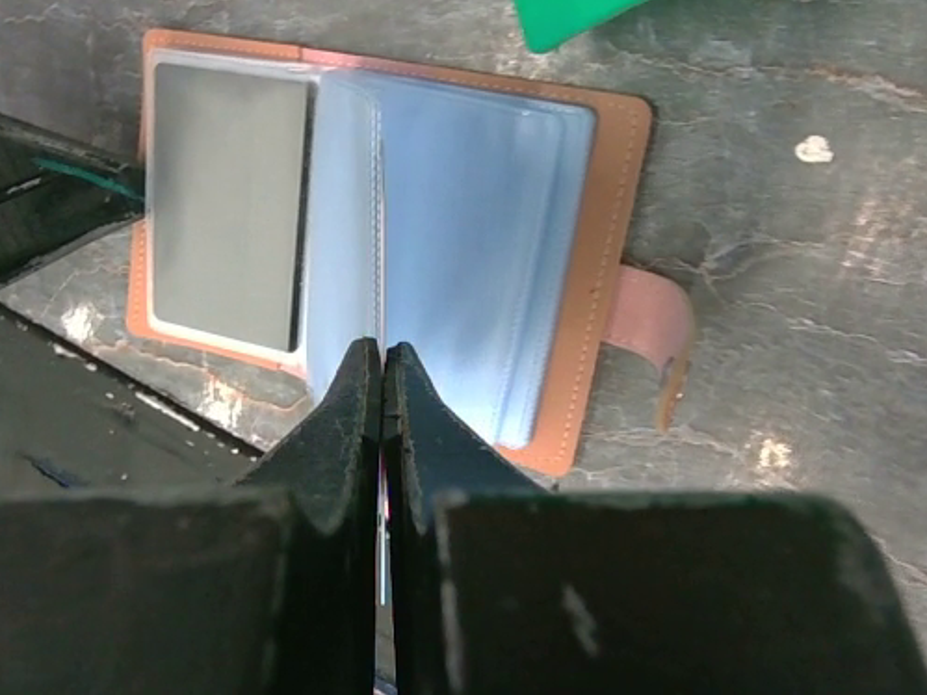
### distance camera the terracotta-brown folding card holder
a. 445 millimetres
b. 211 millimetres
c. 100 millimetres
b

### distance camera the dark grey card
a. 224 millimetres
b. 150 millimetres
c. 334 millimetres
d. 497 millimetres
a

### Need the dark grey card's length.
a. 44 millimetres
b. 85 millimetres
c. 165 millimetres
b

